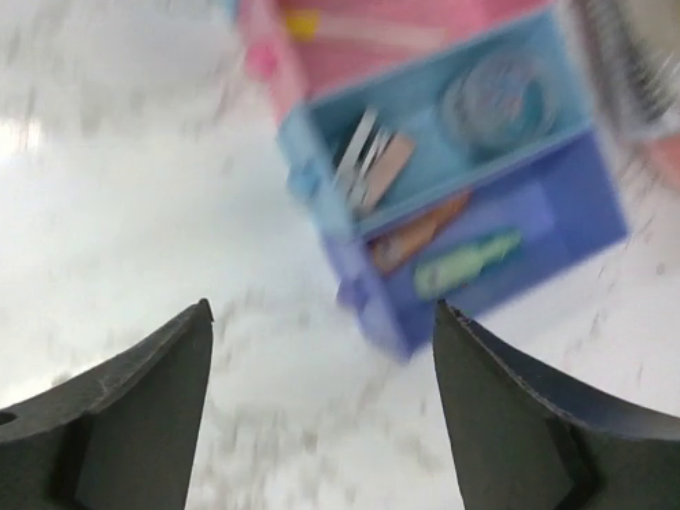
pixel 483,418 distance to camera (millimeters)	105
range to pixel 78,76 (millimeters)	316
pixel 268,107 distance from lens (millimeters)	344
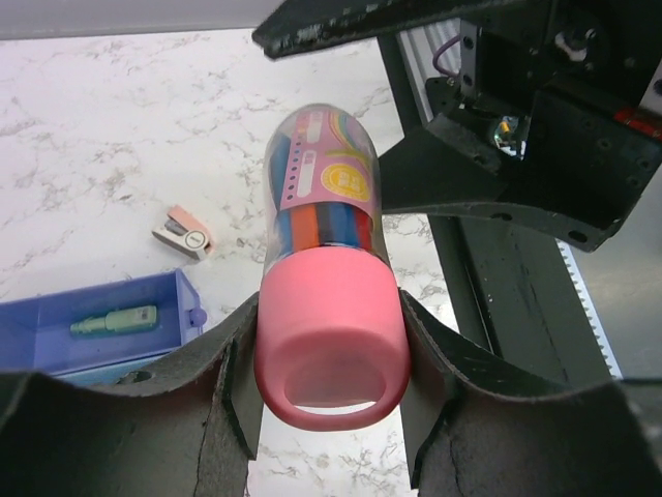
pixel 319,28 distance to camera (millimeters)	115
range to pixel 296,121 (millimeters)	168
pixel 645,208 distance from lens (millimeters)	534
